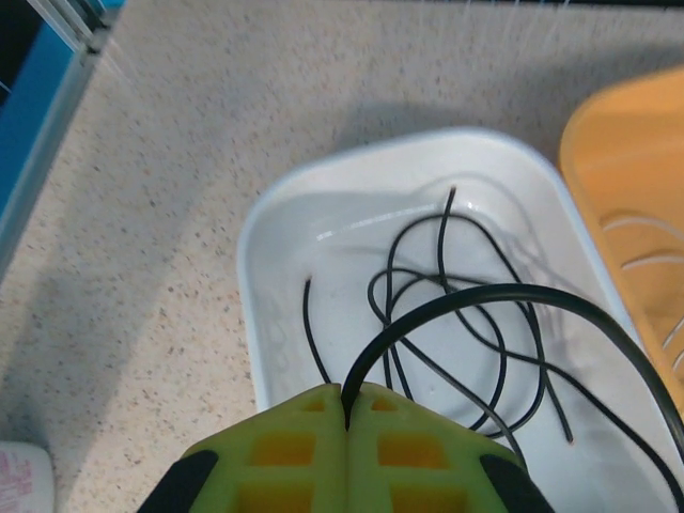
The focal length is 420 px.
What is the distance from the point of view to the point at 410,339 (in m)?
0.24

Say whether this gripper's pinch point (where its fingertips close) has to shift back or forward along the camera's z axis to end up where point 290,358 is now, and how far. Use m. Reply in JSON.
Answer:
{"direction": "forward", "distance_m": 0.129}

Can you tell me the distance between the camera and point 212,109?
31.6 cm

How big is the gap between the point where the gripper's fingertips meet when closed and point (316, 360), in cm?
14.9

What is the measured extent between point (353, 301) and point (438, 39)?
216 millimetres

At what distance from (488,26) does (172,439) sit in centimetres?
36.2

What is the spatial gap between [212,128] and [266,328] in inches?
7.10

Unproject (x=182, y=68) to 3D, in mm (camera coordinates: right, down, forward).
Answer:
(-128, -150, 332)

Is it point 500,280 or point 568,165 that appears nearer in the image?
point 568,165

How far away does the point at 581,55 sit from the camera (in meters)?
0.30

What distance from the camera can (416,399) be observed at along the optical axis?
232 mm

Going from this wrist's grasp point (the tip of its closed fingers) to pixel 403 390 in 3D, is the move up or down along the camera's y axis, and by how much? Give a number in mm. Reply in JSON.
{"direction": "down", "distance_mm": 42}

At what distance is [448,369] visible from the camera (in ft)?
0.77

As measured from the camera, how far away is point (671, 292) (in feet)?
0.78

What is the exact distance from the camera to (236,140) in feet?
1.00

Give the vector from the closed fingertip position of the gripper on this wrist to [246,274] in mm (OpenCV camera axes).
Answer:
(-47, -26, 105)

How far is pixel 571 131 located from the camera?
0.21 m

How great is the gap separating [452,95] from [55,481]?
13.90 inches

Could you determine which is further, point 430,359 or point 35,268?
point 35,268

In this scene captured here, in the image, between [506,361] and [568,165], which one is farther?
[506,361]

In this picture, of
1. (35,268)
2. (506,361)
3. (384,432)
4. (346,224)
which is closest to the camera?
(384,432)

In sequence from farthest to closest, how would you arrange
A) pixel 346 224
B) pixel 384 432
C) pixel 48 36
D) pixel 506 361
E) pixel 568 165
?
pixel 48 36 > pixel 346 224 > pixel 506 361 > pixel 568 165 > pixel 384 432

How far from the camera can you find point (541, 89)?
295 mm

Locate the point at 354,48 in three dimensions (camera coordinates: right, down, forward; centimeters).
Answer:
(1.0, -16.1, 32.2)

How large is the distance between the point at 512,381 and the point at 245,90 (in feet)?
0.90

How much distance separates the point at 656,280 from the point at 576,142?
0.10 m

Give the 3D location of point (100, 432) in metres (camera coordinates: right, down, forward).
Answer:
(-0.143, 0.105, 0.244)
